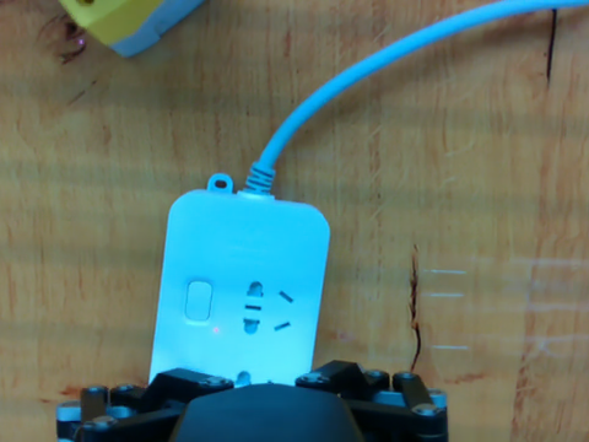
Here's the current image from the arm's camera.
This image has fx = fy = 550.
<question>distance camera point (523, 189)
Measure in mm. No need to be exact. Leave out the unit.</question>
<answer>283</answer>
<question>If I'm looking through this camera, how far away is point (27, 269) in mm? No need to be exact. Leave out the unit.</question>
<answer>273</answer>
<question>What depth would a depth sensor at the camera report for point (302, 308) in mm? No need to be exact. Leave out the unit.</question>
<answer>255</answer>
<question>i need the depth for point (306, 308)
Measure in mm. No need to be exact. Leave out the unit.</question>
<answer>255</answer>
<question>Where along the depth axis is point (361, 189), counting from the camera in mm? No need to be exact. Leave out the unit.</question>
<answer>279</answer>
<question>For this image, determine the depth of point (427, 419). Measure in mm. No need to be exact. Leave out the unit.</question>
<answer>133</answer>
<question>Along the viewing direction, how far away is point (340, 379) in mm? No need to be exact. Leave out the unit.</question>
<answer>156</answer>
